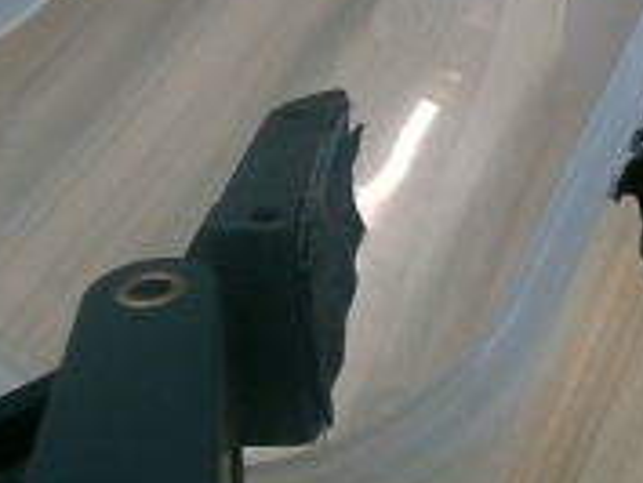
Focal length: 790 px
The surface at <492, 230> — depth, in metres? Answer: 0.194 m
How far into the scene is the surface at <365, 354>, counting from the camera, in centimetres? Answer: 18.7 cm
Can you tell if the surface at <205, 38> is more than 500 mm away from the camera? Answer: no
